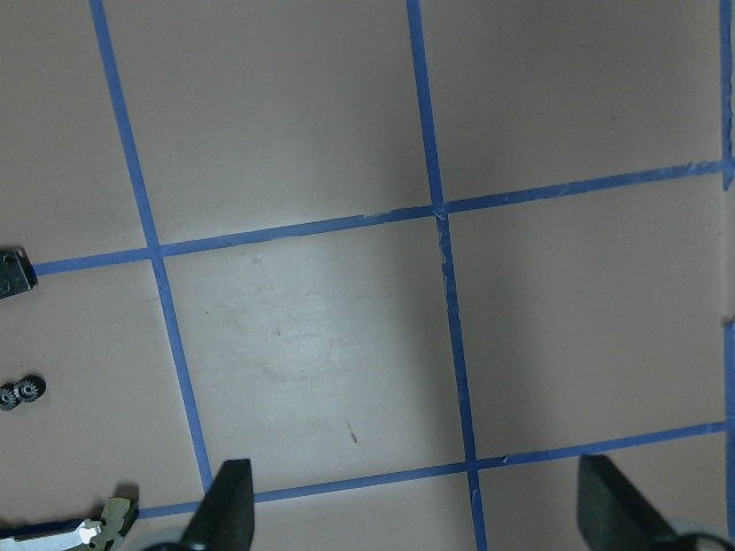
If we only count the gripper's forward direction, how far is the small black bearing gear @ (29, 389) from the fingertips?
I'd say 29cm.
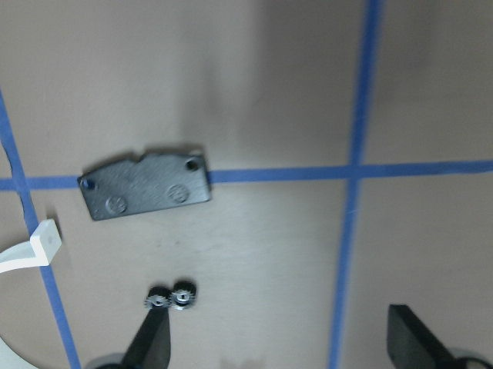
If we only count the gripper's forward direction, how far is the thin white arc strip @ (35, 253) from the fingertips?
I'd say 10cm.
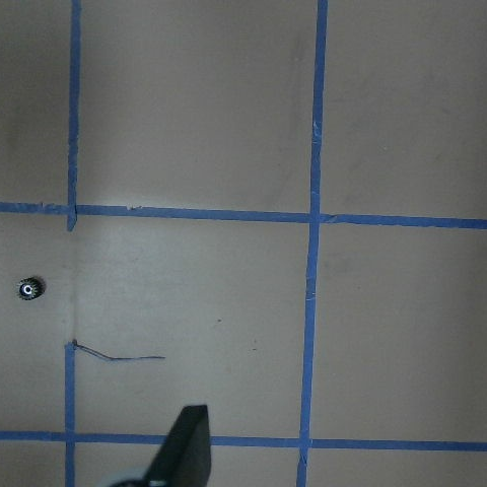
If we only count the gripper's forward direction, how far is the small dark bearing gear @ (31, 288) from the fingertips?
I'd say 31cm.
